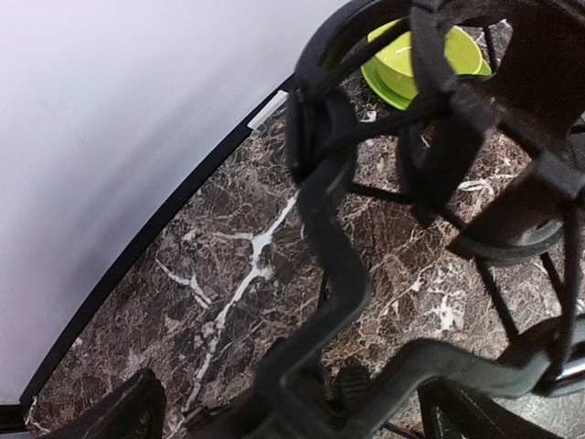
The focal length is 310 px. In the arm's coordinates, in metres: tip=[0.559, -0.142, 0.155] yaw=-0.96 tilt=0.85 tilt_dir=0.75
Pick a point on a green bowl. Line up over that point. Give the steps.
Green bowl: at (462, 58)
Where the gripper would land: (322, 367)
Offset right in the image ≈ 0.165 m
Offset up in the image ≈ 0.260 m
Image right, in the arm's axes = (cos(yaw), sin(yaw)) = (cos(-0.96), sin(-0.96)) = (0.574, -0.819)
Image up, in the arm's axes = (-sin(yaw), cos(yaw)) = (0.819, 0.574)
Move = offset right × image right + offset up × image up = 0.165 × (0.574, -0.819) + 0.260 × (0.819, 0.574) = (0.308, 0.014) m
New position = tip + move = (0.559, -0.142) + (0.308, 0.014) = (0.867, -0.128) m
Length of the move = √(0.308² + 0.014²) = 0.308 m
Lined up before the move (within 0.02 m)? 0.308 ≥ 0.02, so no
